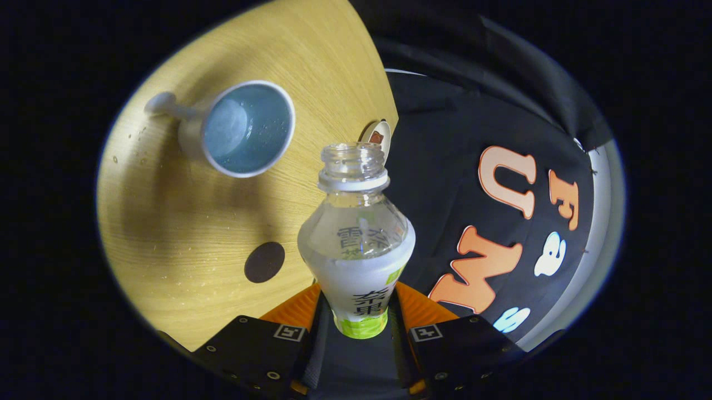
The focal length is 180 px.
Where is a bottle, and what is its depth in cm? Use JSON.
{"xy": [357, 234], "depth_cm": 7.8}
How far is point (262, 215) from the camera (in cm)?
27.0
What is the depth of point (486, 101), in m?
0.600
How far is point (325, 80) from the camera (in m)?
0.268
